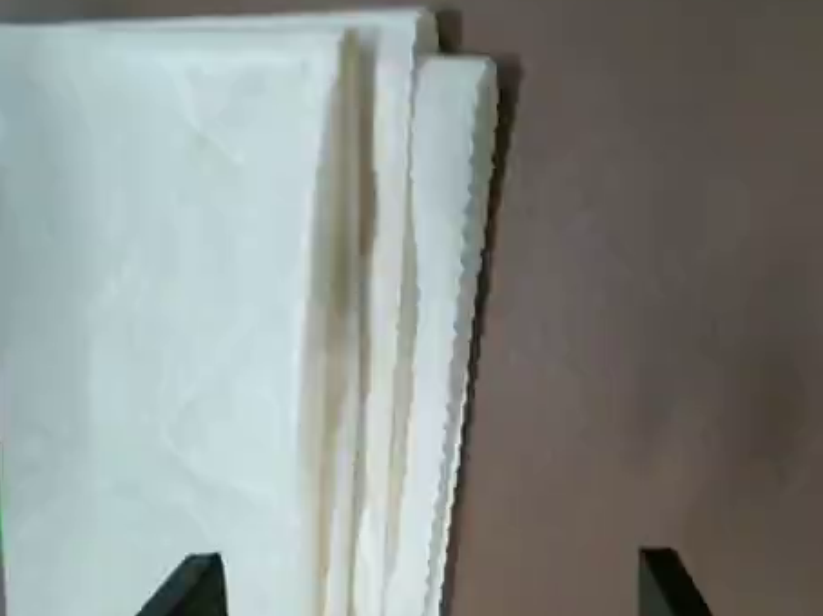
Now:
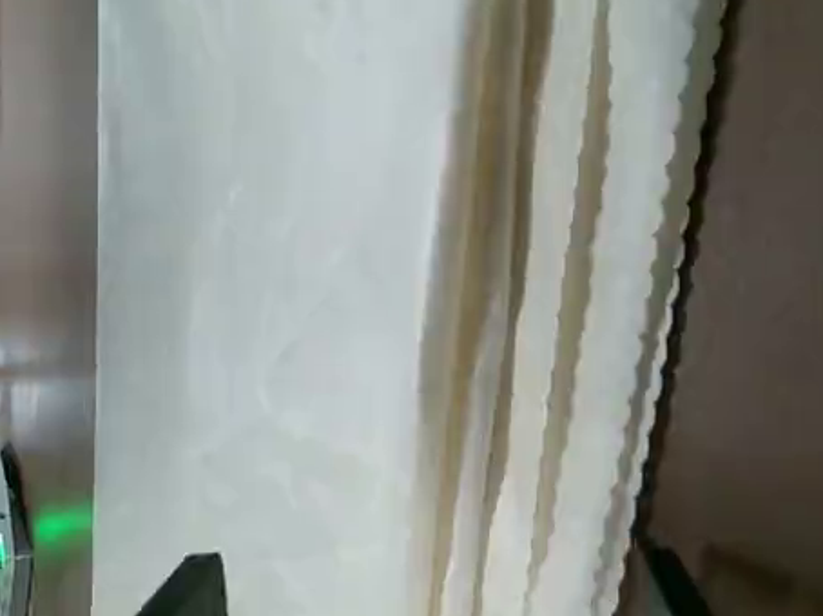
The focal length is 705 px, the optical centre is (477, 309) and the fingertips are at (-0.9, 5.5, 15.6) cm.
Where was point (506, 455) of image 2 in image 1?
[364, 494]
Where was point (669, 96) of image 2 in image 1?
[453, 280]
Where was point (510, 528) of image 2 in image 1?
[369, 547]
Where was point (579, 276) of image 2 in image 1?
[404, 380]
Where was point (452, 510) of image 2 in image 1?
[328, 532]
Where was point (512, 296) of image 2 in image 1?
[361, 386]
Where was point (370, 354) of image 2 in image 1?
[258, 416]
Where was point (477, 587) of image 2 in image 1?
[350, 587]
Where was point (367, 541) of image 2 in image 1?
[266, 553]
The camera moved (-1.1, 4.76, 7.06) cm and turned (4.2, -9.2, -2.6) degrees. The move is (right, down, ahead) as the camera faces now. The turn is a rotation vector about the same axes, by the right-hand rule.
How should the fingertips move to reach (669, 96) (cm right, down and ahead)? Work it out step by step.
In image 1: (453, 280)
Lens distortion: small
With the camera's turn undone = (453, 280) rotated by (-4.2, 9.2, 2.6) degrees = (567, 333)
Disparity in y = 333 − 96 = 237 px
Pixels from centre = 333 − 309 = 24 px
Depth = (focal length × move down − pixels from centre × move ahead) / disparity = (705 × 4.76 − 24 × 7.06) / 237 = (3355.8 − 169.44) / 237 = 3186.36 / 237 = 13.4 cm
Right of the camera = (x − centre x) × depth / focal length = (669 − 477) × 13.4 / 705 = 3.6 cm
Down from the camera = (y − centre y) × depth / focal length = (96 − 309) × 13.4 / 705 = -4.0 cm
From the fingertips = (right, down, depth) − fingertips = (3.6, -4.0, 13.4) − (-0.9, 5.5, 15.6) = (4.5, -9.5, -2.2) cm
If I closed now, would that point be between the fingertips? no
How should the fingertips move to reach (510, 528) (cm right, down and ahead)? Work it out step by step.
In image 1: (369, 547)
Lens distortion: small
With the camera's turn undone = (369, 547) rotated by (-4.2, 9.2, 2.6) degrees = (470, 600)
Disparity in y = 600 − 528 = 72 px
Pixels from centre = 600 − 309 = 291 px
Depth = (focal length × move down − pixels from centre × move ahead) / disparity = (705 × 4.76 − 291 × 7.06) / 72 = (3355.8 − 2054.46) / 72 = 1301.34 / 72 = 18.1 cm
Right of the camera = (x − centre x) × depth / focal length = (510 − 477) × 18.1 / 705 = 0.8 cm
Down from the camera = (y − centre y) × depth / focal length = (528 − 309) × 18.1 / 705 = 5.6 cm
From the fingertips = (right, down, depth) − fingertips = (0.8, 5.6, 18.1) − (-0.9, 5.5, 15.6) = (1.7, 0.1, 2.5) cm
If I closed now, would that point be between the fingertips? no
